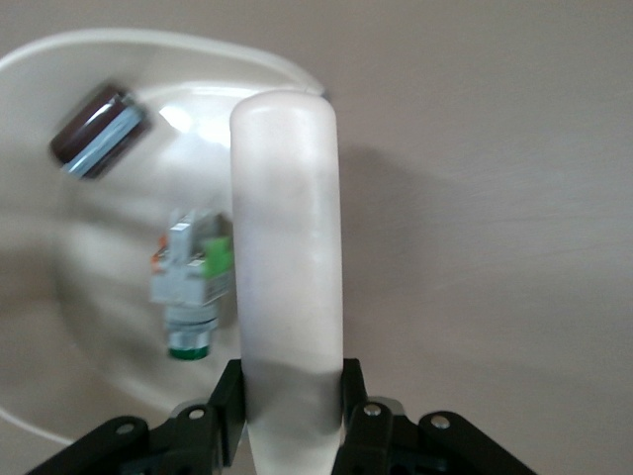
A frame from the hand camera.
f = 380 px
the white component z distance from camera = 8.1 inches
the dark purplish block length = 2.3 inches
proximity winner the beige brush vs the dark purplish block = the beige brush
